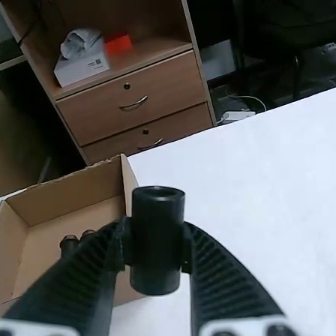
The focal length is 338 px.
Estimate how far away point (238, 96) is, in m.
1.438
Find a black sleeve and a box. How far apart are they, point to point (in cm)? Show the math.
Black sleeve: at (156, 236), depth ~ 13.1 cm
Box: at (2, 247), depth ~ 32.9 cm
Offset in the image plane ~ 15.6 cm
Depth offset = 32.9 - 13.1 = 19.8 cm
Straight-line distance = sqrt(offset in the image plane**2 + depth offset**2) = sqrt(15.6**2 + 19.8**2) = 25.2 cm
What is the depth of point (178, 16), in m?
0.954
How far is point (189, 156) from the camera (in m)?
0.390
